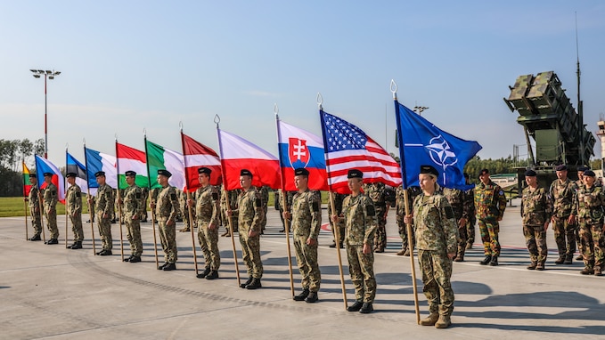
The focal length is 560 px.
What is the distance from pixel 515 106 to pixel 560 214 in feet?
41.1

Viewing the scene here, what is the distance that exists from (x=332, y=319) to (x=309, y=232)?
5.13 ft

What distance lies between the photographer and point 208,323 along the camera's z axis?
6.89 meters

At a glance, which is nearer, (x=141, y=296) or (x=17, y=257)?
(x=141, y=296)

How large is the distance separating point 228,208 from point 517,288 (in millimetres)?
4719

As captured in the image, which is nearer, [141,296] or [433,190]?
[433,190]

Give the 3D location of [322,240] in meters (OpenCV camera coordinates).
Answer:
(0.57, 2.06, 16.25)

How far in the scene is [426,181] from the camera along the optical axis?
683cm

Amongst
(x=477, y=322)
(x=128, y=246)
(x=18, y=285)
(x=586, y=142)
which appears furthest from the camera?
(x=586, y=142)

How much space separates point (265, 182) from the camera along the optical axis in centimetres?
950

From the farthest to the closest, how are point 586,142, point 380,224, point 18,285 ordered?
1. point 586,142
2. point 380,224
3. point 18,285

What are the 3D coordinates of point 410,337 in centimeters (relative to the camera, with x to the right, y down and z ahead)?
(117, 182, 606)

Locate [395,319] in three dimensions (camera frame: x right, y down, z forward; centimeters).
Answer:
(115, 186, 694)

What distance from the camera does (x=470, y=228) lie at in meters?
12.6

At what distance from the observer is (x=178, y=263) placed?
40.9 ft

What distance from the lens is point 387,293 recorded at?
8.59 m

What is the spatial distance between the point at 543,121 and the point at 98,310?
64.0 feet

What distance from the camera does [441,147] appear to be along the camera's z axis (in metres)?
7.14

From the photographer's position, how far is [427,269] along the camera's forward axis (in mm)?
6695

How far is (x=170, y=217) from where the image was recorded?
448 inches

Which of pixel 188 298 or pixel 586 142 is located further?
pixel 586 142

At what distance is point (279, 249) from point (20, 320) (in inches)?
306

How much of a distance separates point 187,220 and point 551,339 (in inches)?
626
